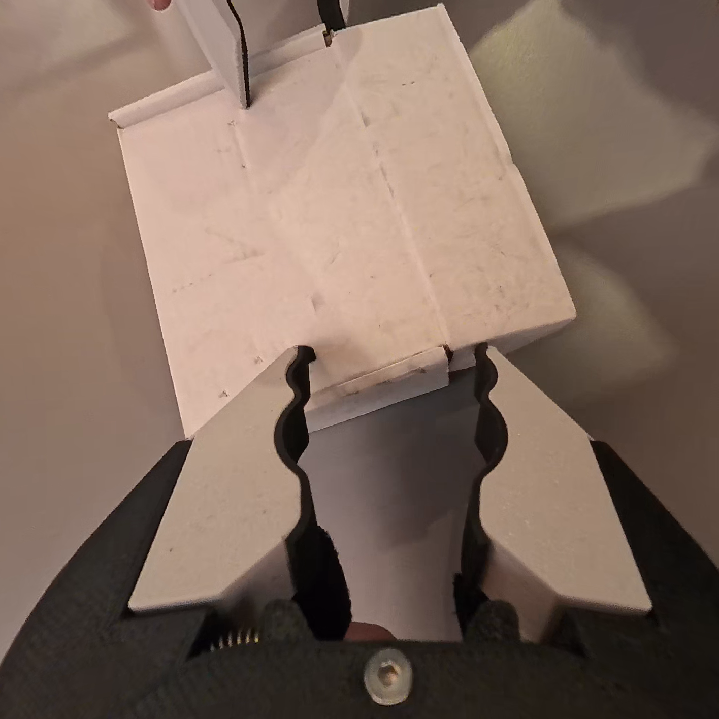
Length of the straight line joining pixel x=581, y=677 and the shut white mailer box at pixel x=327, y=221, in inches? 6.2
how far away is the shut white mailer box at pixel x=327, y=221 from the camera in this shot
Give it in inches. 6.6
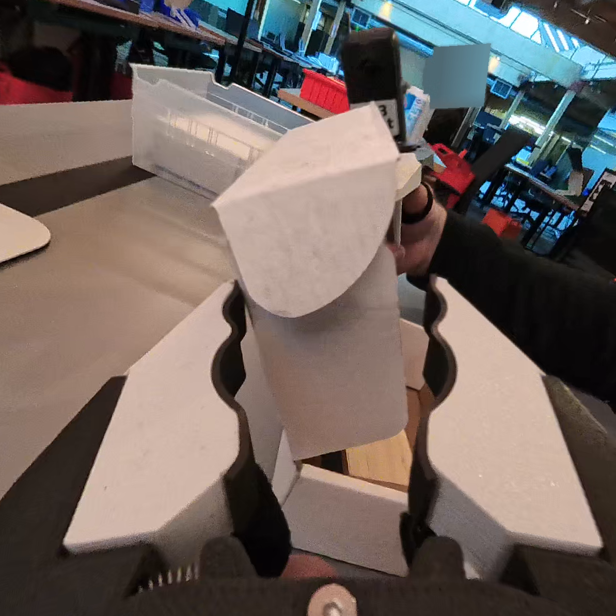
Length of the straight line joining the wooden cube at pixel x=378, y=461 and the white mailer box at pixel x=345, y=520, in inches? 1.2
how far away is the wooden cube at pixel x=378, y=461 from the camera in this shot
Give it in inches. 7.3
